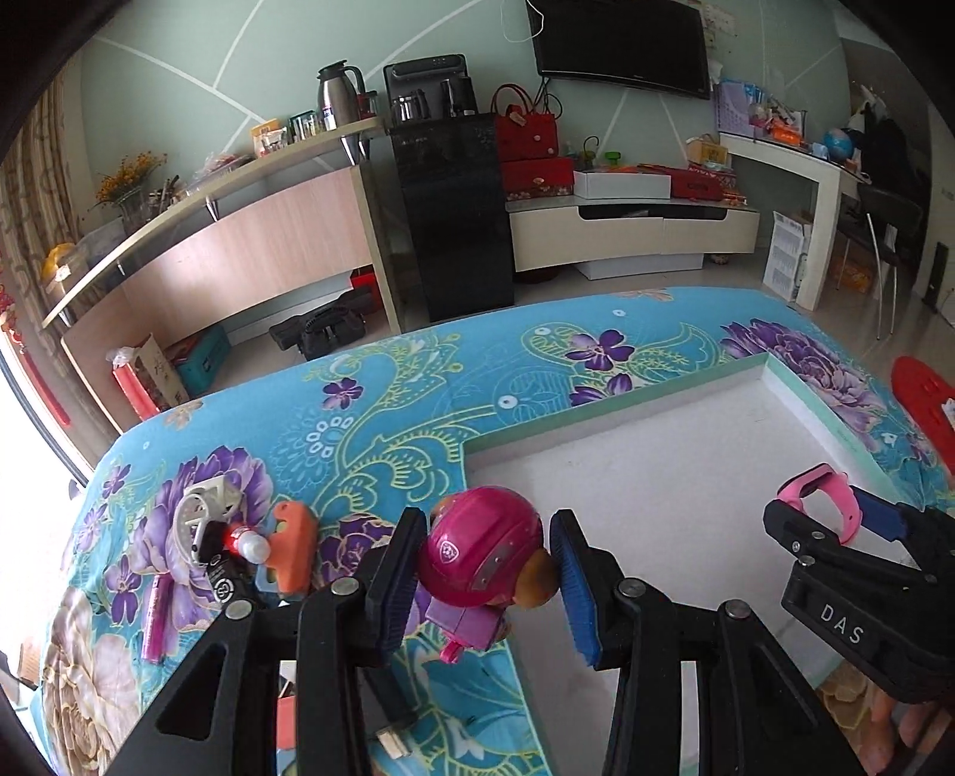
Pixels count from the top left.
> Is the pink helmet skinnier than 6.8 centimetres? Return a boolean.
True
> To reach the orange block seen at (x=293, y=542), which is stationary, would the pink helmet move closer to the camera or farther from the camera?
Farther
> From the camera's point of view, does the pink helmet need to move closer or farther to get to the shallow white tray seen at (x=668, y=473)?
Farther
